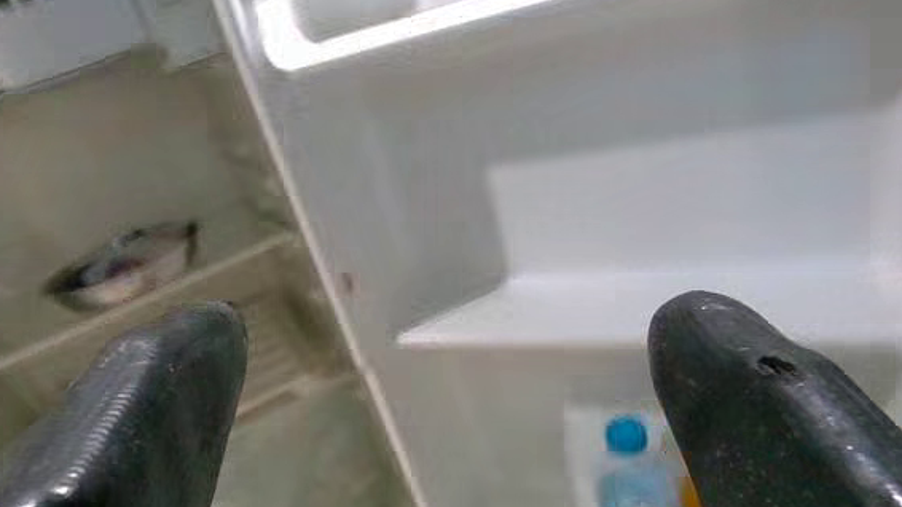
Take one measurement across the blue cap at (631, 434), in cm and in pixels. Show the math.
Actual span ~ 3.0 cm
Edge pixels: (606, 434), (646, 434)
Span in pixels = 646 - 606 = 40 px
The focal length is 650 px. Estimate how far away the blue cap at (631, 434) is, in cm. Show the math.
Distance from the camera = focal length * actual span / span in pixels = 650 * 3.0 / 40 = 48.8 cm
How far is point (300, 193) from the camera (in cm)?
42.6
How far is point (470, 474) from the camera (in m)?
0.572
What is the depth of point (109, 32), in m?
0.546
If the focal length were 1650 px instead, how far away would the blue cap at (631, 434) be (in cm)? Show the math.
Distance from the camera = focal length * actual span / span in pixels = 1650 * 3.0 / 40 = 123.8 cm
